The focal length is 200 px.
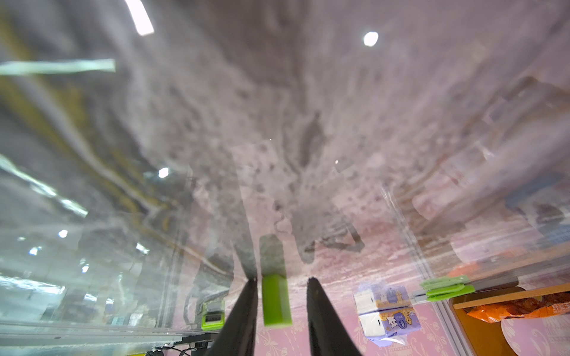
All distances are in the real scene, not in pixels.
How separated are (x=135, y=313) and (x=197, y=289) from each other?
6.5 centimetres

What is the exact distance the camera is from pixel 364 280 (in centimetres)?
13.7

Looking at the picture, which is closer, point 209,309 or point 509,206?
point 509,206

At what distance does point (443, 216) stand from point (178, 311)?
16.1 centimetres

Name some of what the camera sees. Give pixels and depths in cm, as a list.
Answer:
- green usb cover (275, 300): 8.4 cm

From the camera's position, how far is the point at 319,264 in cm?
8.7

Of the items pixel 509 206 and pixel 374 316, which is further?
pixel 374 316

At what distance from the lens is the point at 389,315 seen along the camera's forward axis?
1.865 feet

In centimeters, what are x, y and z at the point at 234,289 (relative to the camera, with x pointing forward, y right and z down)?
(10.4, -2.5, 5.5)

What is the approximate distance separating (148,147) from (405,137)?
3.8 cm

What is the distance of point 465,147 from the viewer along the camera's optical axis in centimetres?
3.6

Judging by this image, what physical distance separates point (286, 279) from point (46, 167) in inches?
3.73

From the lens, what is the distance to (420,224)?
0.064m

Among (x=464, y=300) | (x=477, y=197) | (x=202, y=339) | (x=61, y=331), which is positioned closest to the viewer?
(x=477, y=197)

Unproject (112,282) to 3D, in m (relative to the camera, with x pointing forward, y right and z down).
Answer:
(0.071, -0.061, 0.036)

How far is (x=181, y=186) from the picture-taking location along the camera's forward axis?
34 mm

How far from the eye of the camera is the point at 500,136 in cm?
3.5

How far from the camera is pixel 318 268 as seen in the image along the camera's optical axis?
92mm
